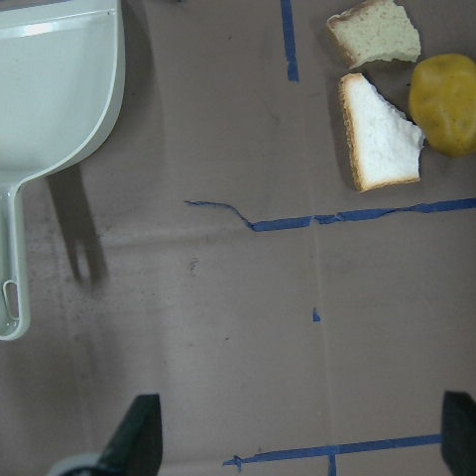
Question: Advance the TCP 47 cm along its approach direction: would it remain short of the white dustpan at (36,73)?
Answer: no

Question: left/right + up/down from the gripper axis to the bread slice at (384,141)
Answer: right: 9.8 cm, then up: 11.7 cm

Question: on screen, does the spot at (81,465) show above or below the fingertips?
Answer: below

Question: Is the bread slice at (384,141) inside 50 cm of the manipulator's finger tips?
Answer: yes

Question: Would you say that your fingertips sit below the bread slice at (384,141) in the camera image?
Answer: yes

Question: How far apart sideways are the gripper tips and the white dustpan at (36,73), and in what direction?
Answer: left: 23.0 cm

